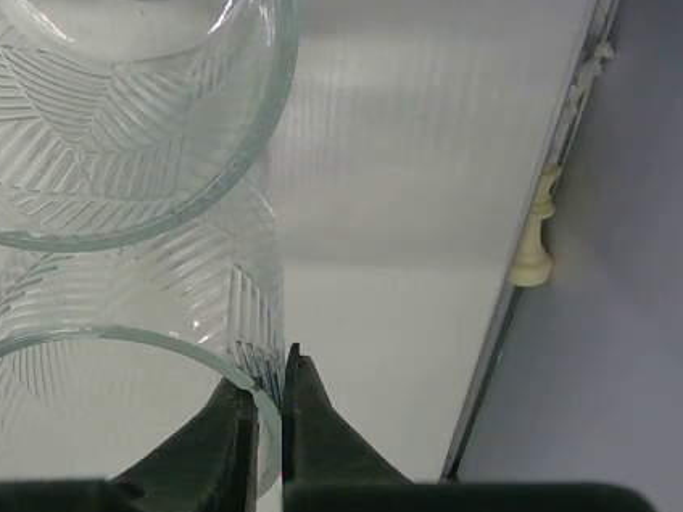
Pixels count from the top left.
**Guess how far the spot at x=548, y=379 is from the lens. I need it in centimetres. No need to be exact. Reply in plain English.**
I'd estimate 29 cm.

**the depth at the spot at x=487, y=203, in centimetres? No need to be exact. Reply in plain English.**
Depth: 23 cm.

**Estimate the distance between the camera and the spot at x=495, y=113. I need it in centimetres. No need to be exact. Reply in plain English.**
21 cm.

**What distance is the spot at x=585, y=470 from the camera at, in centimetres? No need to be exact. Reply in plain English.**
The spot at x=585, y=470 sits about 26 cm away.

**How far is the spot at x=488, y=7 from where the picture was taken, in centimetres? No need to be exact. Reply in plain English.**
About 19 cm from the camera.

